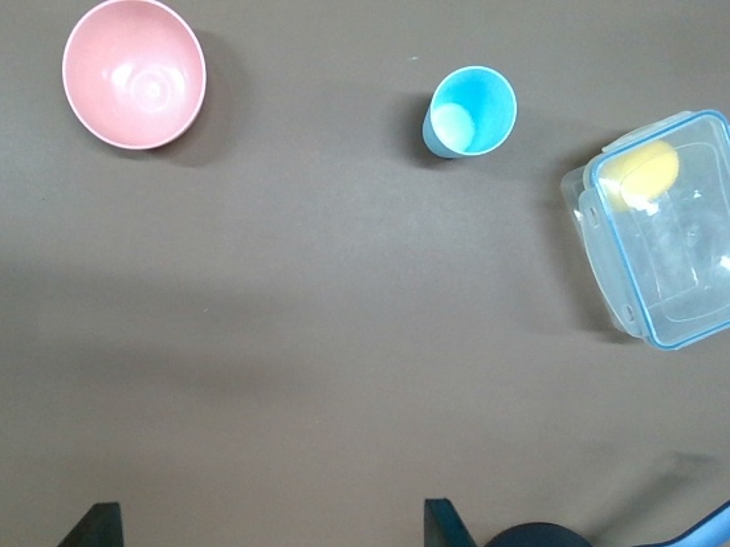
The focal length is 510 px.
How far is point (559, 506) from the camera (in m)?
0.595
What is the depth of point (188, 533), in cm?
60.0
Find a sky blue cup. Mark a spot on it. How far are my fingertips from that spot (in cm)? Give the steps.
Where the fingertips would meet: pixel (275, 506), depth ≈ 16.4 cm
Sky blue cup: pixel (472, 111), depth ≈ 52.4 cm
Ahead = object depth - fingertip depth = 52.4 - 16.4 = 36.0 cm
Right of the fingertips ≈ 17.8 cm
Down from the fingertips ≈ -27.4 cm
Straight-line distance = √(ahead² + right² + down²) = √(36.0² + 17.8² + (-27.4)²) = 48.6 cm
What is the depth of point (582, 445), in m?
0.584
